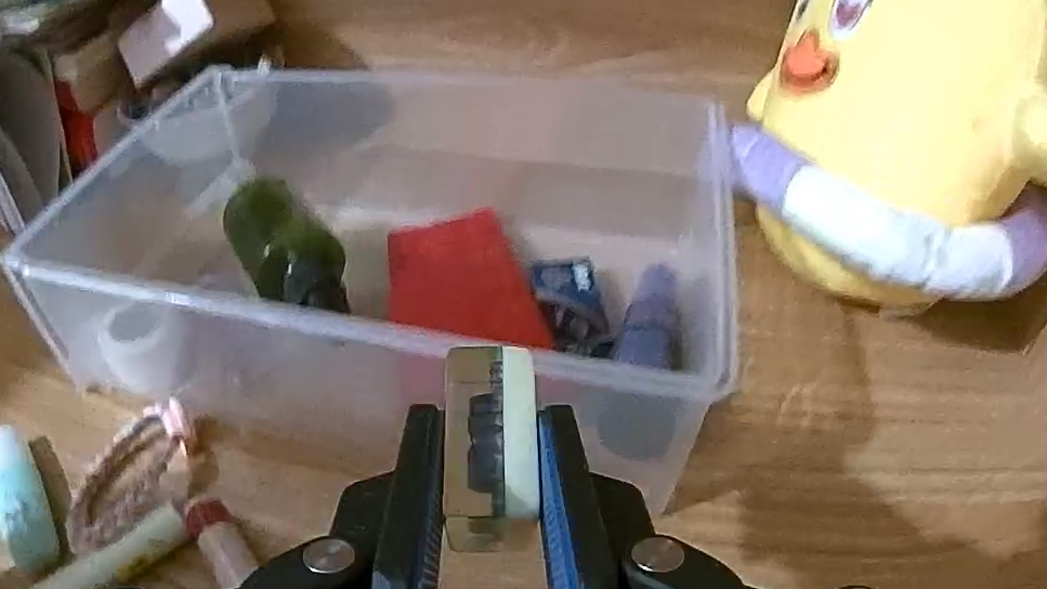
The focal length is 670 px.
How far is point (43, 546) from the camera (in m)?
0.189
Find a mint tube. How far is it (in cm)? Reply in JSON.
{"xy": [15, 498], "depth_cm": 19.8}
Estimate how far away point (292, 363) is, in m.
0.197
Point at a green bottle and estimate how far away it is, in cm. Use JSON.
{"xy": [284, 249], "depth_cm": 26.2}
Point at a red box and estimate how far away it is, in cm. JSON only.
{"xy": [462, 271], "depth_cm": 28.7}
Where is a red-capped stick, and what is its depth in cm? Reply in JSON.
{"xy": [219, 536], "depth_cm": 19.2}
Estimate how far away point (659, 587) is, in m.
0.071
